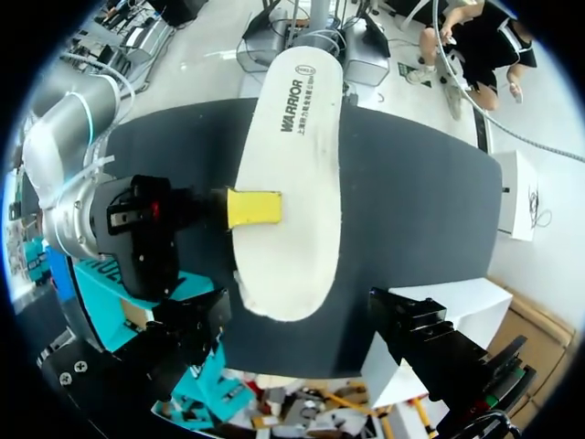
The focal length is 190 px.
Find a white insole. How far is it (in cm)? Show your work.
Pixel: (285, 260)
Opposite edges: (235, 183), (338, 184)
Span in the image = √((338 - 235)² + (184 - 183)²) = 103 px
Real span ≈ 7.7 cm
Distance from the camera = focal length × real span / span in the image = 190 × 7.7 / 103 = 14.2 cm
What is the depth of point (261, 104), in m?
0.131
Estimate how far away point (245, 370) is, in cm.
42.8
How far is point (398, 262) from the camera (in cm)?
36.4
